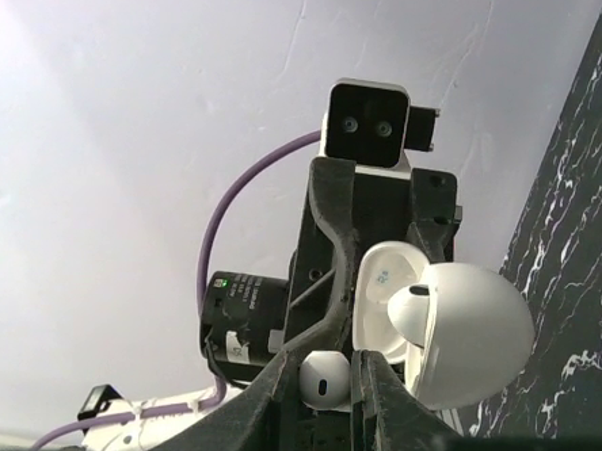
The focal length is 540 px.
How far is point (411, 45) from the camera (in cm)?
62.2
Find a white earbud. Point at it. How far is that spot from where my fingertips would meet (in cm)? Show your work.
Where the fingertips would meet: at (327, 359), depth ≈ 14.9 cm
White earbud: at (323, 375), depth ≈ 13.6 cm
Forward = object depth - fingertip depth = 13.6 - 14.9 = -1.3 cm
Right of the fingertips ≈ 0.0 cm
Down from the fingertips ≈ 0.3 cm
Total distance = √(forward² + right² + down²) = √((-1.3)² + 0.0² + 0.3²) = 1.3 cm
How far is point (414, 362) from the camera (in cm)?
15.3
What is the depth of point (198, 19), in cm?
61.3
